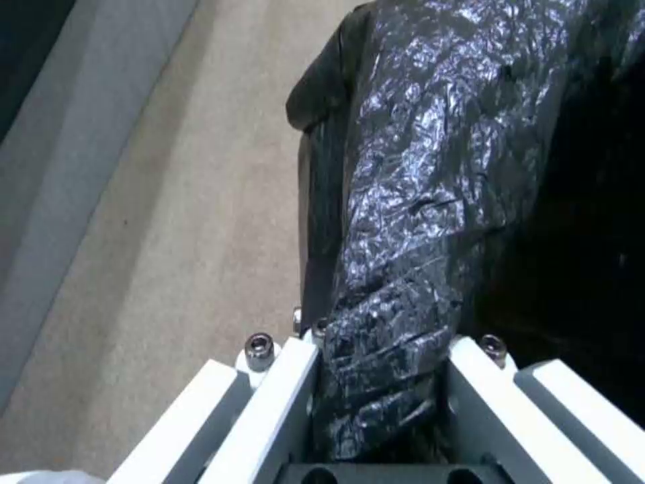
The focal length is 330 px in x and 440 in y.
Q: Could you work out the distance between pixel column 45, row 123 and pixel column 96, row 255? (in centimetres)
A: It comes to 15.4 centimetres.
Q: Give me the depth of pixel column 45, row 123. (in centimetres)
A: 41.4 centimetres, roughly.
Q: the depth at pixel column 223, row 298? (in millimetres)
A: I'd say 458 millimetres.
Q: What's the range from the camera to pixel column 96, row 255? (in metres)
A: Maybe 0.498 metres.
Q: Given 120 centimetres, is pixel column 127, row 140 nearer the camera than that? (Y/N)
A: Y
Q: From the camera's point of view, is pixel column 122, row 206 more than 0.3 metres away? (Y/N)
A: Y
